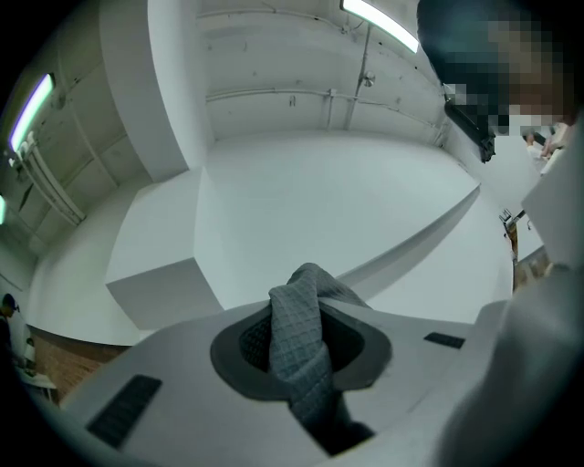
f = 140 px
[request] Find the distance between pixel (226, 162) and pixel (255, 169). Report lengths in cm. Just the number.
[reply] 27.0
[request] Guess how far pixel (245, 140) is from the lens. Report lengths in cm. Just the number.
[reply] 117.2
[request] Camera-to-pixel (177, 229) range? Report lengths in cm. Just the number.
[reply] 33.9
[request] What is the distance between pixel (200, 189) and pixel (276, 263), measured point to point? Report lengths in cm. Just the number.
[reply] 40.4
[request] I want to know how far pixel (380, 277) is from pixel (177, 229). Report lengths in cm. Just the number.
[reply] 87.3
